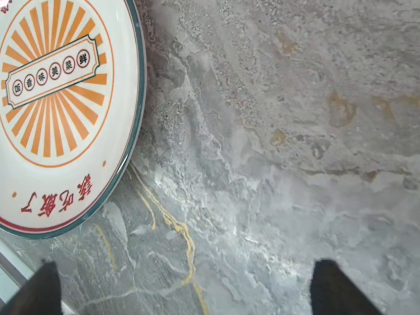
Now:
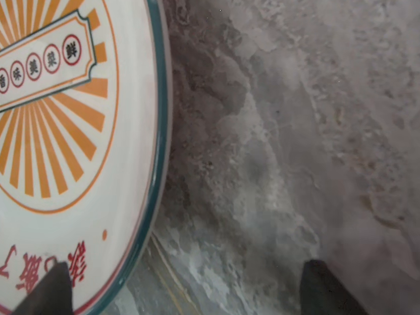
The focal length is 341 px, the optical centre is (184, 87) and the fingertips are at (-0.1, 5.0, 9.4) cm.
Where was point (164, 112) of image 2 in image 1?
[142, 90]
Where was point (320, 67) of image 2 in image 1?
[218, 59]
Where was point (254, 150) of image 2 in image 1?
[189, 104]
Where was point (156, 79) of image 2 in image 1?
[138, 71]
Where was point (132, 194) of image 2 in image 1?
[122, 137]
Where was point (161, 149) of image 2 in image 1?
[139, 111]
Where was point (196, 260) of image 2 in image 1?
[158, 174]
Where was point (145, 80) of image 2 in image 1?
[132, 72]
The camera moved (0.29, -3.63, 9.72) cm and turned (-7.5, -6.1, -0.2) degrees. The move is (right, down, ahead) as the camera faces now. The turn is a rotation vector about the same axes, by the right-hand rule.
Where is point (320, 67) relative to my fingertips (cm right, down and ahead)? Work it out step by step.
In image 1: (218, 59)
Lens distortion: small
Without the rotation = (218, 59) rotated by (7.5, 6.1, 0.2) degrees = (256, 13)
Parallax in x = 256 − 320 = -64 px
Pixels from centre = 256 − 184 = 72 px
Depth = (focal length × move right − pixels from centre × move ahead) / parallax = (341 × 0.29 − 72 × 9.72) / (-64) = (98.89 − 699.84) / (-64) = -600.95 / (-64) = 9.4 cm
Right of the camera = (x − centre x) × depth / focal length = (320 − 184) × 9.4 / 341 = 3.7 cm
Down from the camera = (y − centre y) × depth / focal length = (67 − 87) × 9.4 / 341 = -0.6 cm
Offset = (right, down, depth) − fingertips = (3.7, -0.6, 9.4) − (-0.1, 5.0, 9.4) = (3.8, -5.6, 0.0) cm
Between the fingers? no
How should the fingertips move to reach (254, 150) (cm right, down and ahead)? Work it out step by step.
In image 1: (189, 104)
Lens distortion: small
Without the rotation = (189, 104) rotated by (7.5, 6.1, 0.2) degrees = (226, 59)
Parallax in y = 59 − 150 = -91 px
Pixels from centre = 59 − 87 = -28 px
Depth = (focal length × move down − pixels from centre × move ahead) / parallax = (341 × (-3.63) − (-28) × 9.72) / (-91) = (-1237.83 − (-272.16)) / (-91) = -965.67 / (-91) = 10.6 cm
Right of the camera ≈ 2.2 cm
Down from the camera ≈ 1.8 cm
Offset = (right, down, depth) − fingertips = (2.2, 1.8, 10.6) − (-0.1, 5.0, 9.4) = (2.3, -3.2, 1.2) cm
Between the fingers? no
